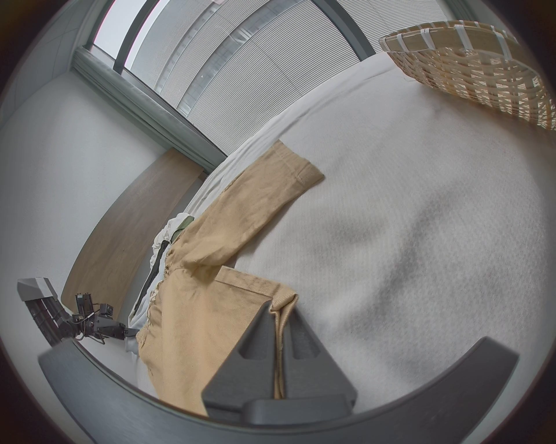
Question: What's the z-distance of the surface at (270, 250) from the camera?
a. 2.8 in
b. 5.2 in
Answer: b

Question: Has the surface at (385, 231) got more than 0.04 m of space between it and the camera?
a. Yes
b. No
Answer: a

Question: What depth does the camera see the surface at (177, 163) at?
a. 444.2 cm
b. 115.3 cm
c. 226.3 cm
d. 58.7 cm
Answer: b

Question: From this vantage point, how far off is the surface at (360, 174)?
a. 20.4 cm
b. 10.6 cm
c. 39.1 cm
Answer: b

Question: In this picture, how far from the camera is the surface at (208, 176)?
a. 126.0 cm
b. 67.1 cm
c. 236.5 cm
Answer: a

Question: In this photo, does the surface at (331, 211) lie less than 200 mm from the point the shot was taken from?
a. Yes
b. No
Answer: a

